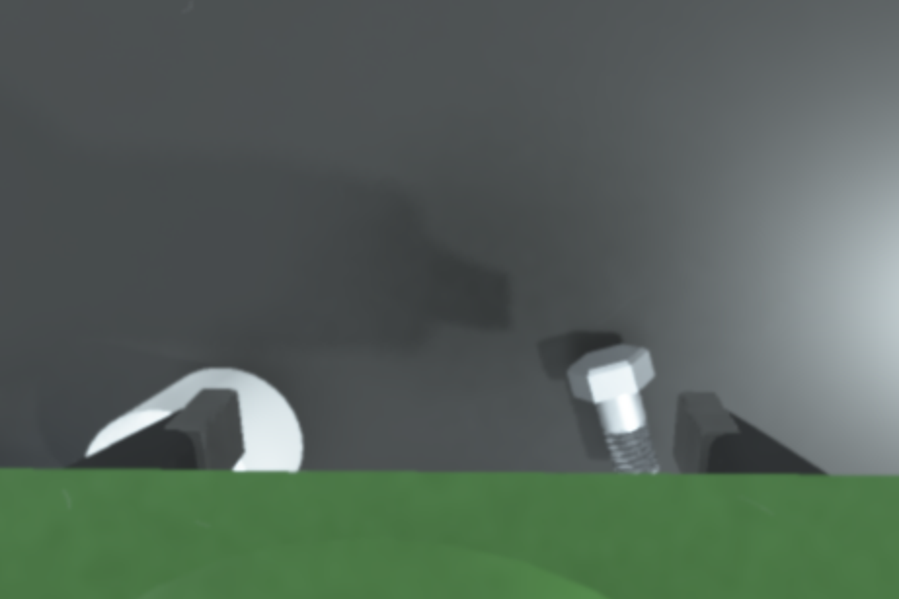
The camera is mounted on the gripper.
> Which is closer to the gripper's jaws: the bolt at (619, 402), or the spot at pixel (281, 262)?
The jaws are nearer to one of the bolt at (619, 402) and the spot at pixel (281, 262), namely the bolt at (619, 402).
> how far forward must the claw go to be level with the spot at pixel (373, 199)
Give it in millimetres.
Measured along the approach axis, the fingertips are short of the spot at pixel (373, 199) by 68 mm.
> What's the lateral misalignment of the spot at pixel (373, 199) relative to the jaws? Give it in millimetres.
The left-right offset of the spot at pixel (373, 199) with respect to the end effector is 26 mm left.
